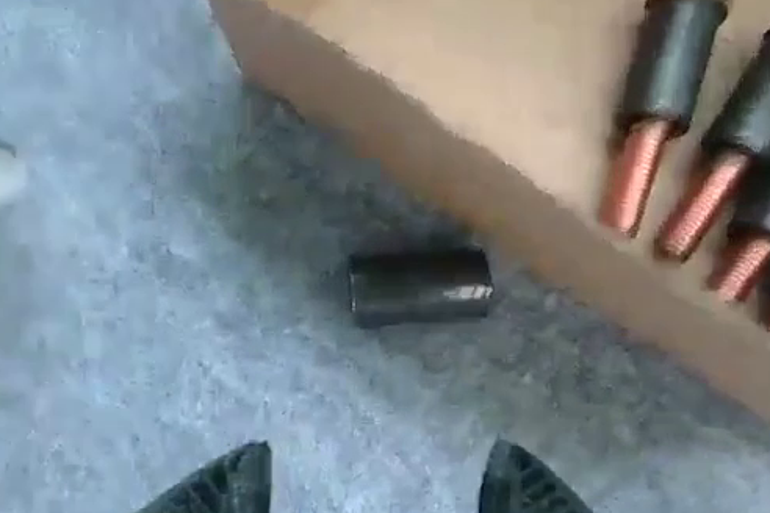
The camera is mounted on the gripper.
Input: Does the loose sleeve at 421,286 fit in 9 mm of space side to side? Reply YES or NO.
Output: NO.
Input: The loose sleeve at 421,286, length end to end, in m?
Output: close to 0.037 m
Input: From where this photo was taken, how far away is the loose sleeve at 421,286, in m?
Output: I'd estimate 0.183 m.
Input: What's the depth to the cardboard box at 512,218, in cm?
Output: 16.5 cm from the camera.
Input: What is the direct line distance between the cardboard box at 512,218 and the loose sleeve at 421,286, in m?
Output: That's roughly 0.031 m.
